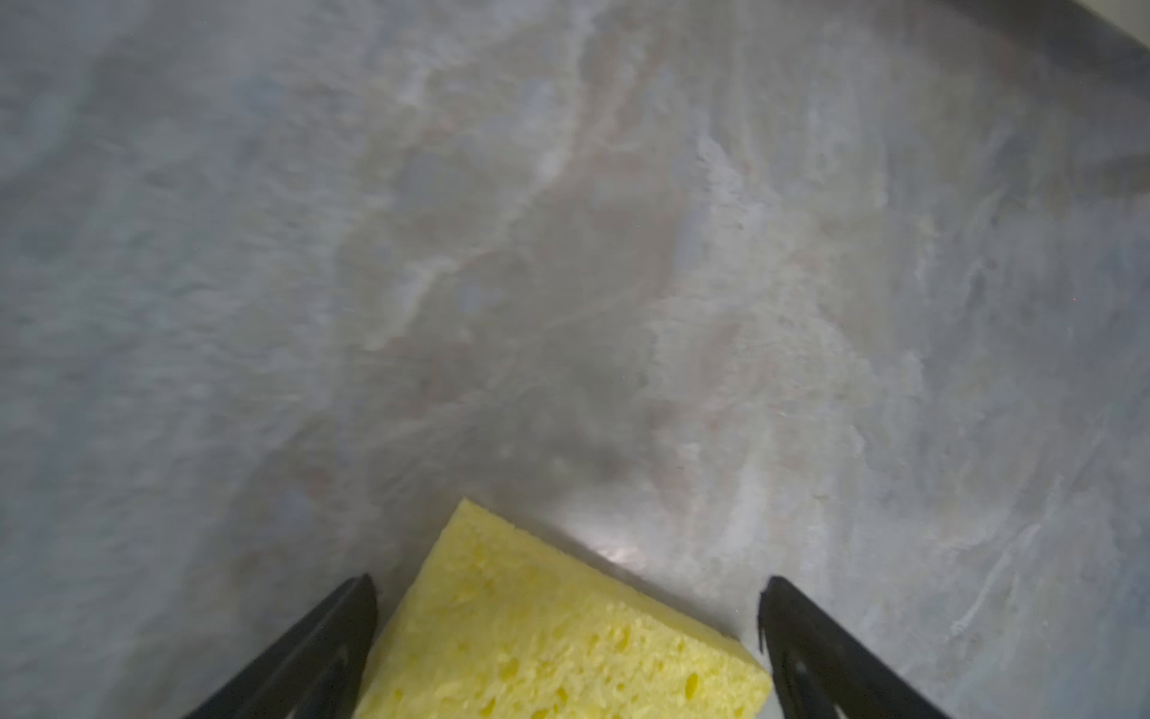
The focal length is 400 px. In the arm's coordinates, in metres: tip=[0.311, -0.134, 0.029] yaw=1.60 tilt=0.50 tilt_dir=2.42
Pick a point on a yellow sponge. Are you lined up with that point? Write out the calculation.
Yellow sponge: pixel (547, 642)
Spot straight below the gripper: (552, 585)
Error right in the picture ≈ -0.002 m
Error up in the picture ≈ -0.012 m
Picture right, in the arm's axes = (cos(yaw), sin(yaw)) = (cos(1.60), sin(1.60)) = (-0.029, 1.000)
Picture up, in the arm's axes = (-sin(yaw), cos(yaw)) = (-1.000, -0.029)
Move = error right × picture right + error up × picture up = -0.002 × (-0.029, 1.000) + (-0.012) × (-1.000, -0.029) = (0.012, -0.002) m
New position = tip + move = (0.311, -0.134) + (0.012, -0.002) = (0.323, -0.136) m
Length of the move = √(0.012² + (-0.002)²) = 0.012 m
Lined up (within 0.02 m)? 0.012 < 0.02, so yes
